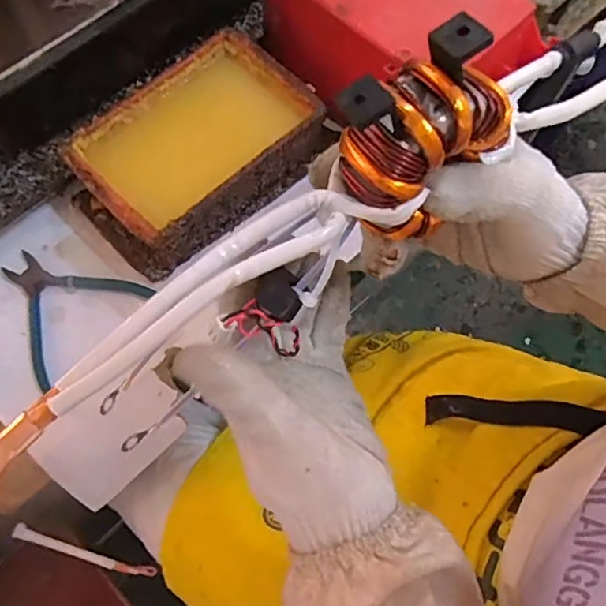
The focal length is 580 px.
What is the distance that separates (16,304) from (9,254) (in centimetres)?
4.9

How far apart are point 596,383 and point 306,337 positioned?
0.964 feet

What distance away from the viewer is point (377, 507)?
0.268 m

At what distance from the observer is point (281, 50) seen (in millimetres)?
546

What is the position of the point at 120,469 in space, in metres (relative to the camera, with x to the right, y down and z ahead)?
(-0.152, 0.138, 0.478)

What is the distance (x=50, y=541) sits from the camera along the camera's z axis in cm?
47.6

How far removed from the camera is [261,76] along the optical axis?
1.738ft

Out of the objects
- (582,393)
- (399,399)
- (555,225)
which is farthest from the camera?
(399,399)

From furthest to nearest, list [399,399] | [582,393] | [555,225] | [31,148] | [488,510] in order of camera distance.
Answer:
[31,148], [399,399], [582,393], [488,510], [555,225]

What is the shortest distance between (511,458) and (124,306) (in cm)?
34.0

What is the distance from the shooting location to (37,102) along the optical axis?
1.790 feet

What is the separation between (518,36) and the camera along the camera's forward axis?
50.4cm

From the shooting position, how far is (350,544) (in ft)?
0.847

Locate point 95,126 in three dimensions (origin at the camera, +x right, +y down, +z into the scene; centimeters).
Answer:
(-18.1, -15.3, 50.0)

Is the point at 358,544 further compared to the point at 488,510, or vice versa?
the point at 488,510

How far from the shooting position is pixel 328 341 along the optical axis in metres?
0.328

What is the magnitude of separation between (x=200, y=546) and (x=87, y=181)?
0.317 metres

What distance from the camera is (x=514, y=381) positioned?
1.583 ft

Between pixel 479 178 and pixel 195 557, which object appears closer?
pixel 479 178

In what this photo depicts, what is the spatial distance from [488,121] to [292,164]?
1.019 feet

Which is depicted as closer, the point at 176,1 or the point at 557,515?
the point at 557,515

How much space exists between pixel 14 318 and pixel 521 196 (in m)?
0.429

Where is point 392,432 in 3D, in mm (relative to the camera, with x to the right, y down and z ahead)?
(75, 108, 481)
